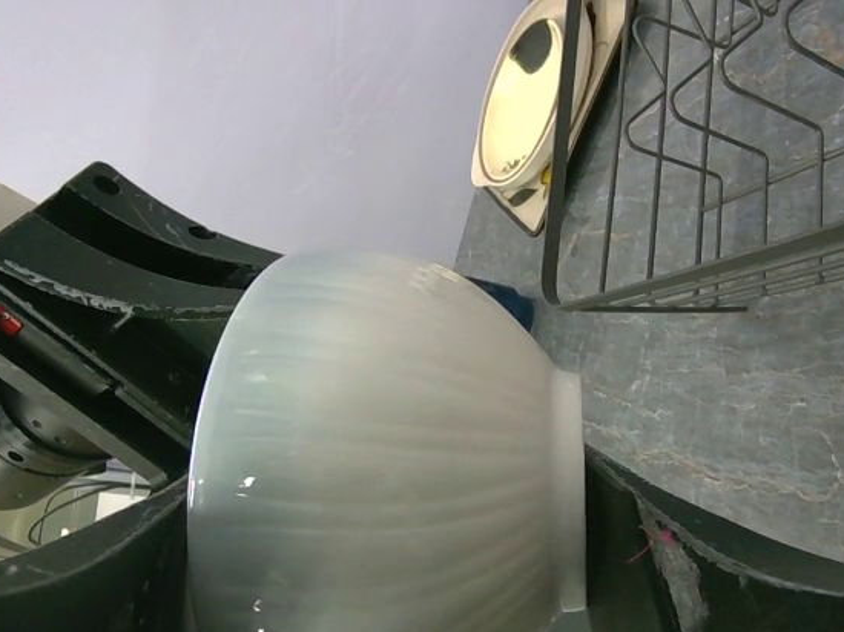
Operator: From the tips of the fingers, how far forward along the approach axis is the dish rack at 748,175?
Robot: The dish rack is 238 mm ahead.
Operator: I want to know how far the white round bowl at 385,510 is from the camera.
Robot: It's roughly 98 mm from the lens.
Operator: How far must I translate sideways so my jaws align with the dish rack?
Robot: Estimate: 201 mm right.
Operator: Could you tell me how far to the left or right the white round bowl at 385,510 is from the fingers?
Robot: About 4 mm left, I think.
